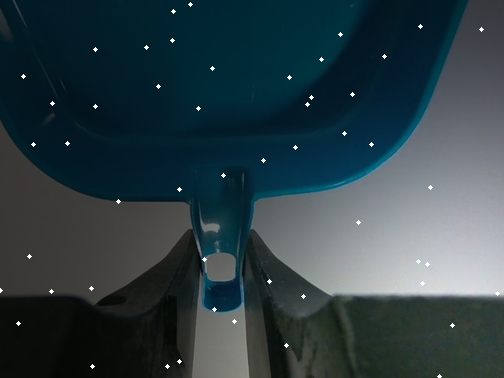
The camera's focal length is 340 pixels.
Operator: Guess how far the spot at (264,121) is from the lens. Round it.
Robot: Depth: 11 centimetres.
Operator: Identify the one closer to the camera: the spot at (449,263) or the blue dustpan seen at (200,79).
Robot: The nearer one is the blue dustpan seen at (200,79).
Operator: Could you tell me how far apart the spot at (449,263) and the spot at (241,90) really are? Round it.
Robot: Looks like 21 centimetres.
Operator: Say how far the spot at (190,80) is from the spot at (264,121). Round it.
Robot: Somewhere around 3 centimetres.
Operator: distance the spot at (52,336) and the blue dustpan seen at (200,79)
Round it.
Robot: Somewhere around 9 centimetres.
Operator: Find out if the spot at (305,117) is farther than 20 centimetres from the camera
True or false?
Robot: False.
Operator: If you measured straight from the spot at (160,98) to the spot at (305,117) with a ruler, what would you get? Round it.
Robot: Looks like 5 centimetres.
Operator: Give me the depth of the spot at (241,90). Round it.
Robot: 11 centimetres from the camera.
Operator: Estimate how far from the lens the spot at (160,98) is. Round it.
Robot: Estimated at 11 centimetres.
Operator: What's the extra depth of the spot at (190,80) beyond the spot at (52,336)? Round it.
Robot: Depth difference is 8 centimetres.
